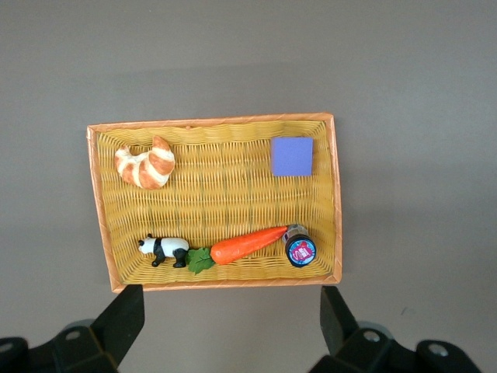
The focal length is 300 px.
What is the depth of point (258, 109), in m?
0.533
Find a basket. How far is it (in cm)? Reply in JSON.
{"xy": [221, 193], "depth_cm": 54.7}
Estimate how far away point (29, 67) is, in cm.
52.3
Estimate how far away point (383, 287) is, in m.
0.579
